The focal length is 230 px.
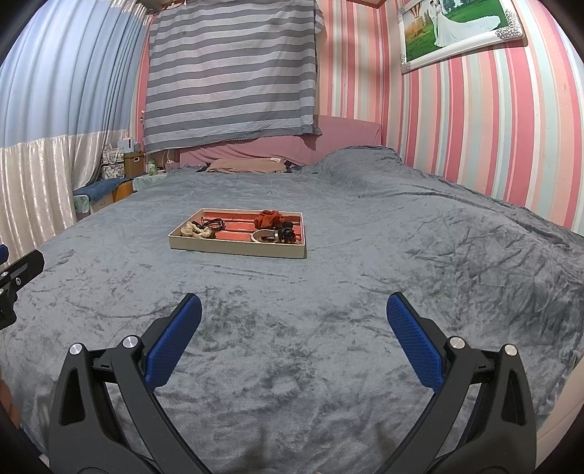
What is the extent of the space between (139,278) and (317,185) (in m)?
1.14

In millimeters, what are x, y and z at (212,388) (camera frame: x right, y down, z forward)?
(-89, 176, 198)

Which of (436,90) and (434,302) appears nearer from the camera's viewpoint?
(434,302)

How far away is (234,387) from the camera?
20.4 centimetres

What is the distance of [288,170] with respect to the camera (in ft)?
6.06

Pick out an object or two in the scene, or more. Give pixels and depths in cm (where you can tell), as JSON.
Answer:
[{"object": "striped wall", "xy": [493, 128]}, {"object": "grey velvet blanket", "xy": [402, 255], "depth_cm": 48.3}]

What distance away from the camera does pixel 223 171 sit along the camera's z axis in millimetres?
1670

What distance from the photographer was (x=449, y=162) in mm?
1143

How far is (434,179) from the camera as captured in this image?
44.28 inches

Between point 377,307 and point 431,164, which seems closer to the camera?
point 377,307

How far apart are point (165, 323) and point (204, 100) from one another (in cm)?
223.8

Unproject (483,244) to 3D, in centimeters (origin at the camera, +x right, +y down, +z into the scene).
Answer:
(46.0, 3.1, 39.6)

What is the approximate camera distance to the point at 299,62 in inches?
65.58

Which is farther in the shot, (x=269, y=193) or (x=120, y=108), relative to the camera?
(x=120, y=108)

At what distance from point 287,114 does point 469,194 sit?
1683mm

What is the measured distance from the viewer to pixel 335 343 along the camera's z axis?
0.919 ft

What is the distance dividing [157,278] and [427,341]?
17.43 inches

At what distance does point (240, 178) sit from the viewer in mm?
1433
